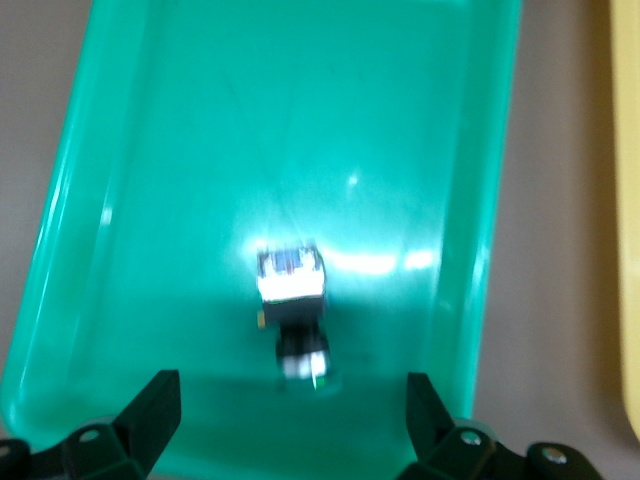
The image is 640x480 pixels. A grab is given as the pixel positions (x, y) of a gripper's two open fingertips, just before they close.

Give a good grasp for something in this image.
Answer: [[252, 322], [348, 306]]

